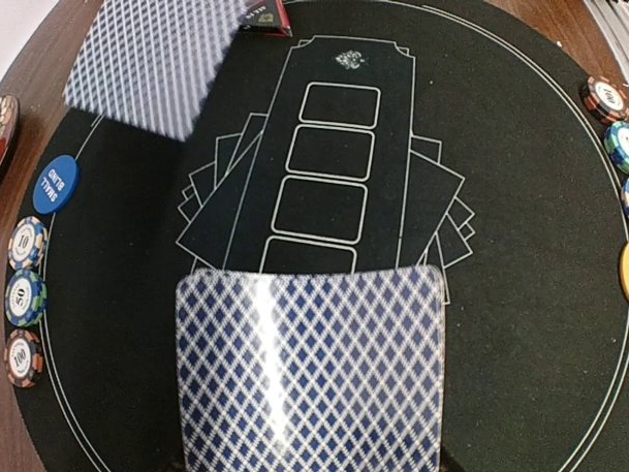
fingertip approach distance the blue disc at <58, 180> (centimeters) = 15.0
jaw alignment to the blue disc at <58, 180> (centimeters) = left: 18.9, up: 5.4
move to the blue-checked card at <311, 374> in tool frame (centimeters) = left: 0.0, up: 4.1, back: 1.4
